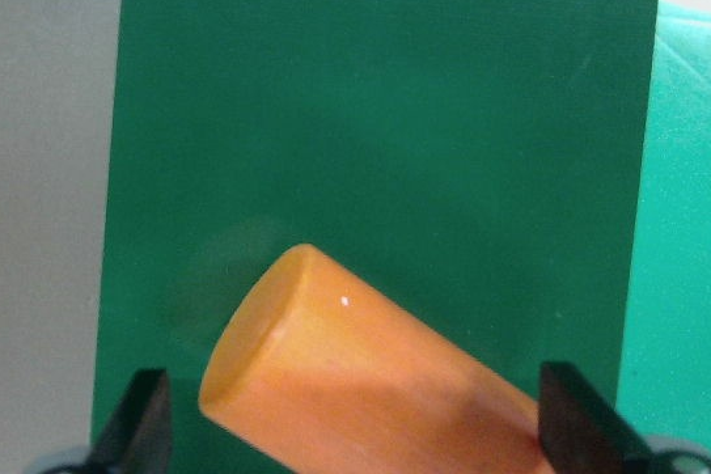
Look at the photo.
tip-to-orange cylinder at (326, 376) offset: 7 mm to the left; 14 mm up; 28 mm back
